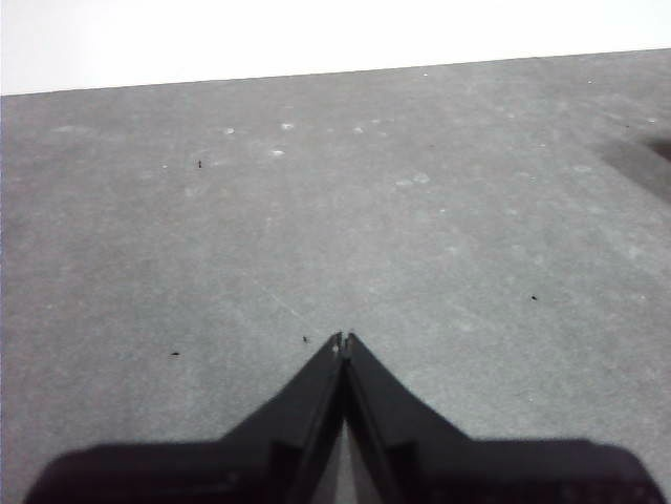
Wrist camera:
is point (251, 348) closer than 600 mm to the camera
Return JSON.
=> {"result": true}
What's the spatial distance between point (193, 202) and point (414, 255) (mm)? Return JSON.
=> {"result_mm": 194}
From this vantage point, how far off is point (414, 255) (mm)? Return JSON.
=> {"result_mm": 338}
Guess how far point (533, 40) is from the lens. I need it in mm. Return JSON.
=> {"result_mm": 737}
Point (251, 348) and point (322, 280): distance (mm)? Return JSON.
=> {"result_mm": 70}
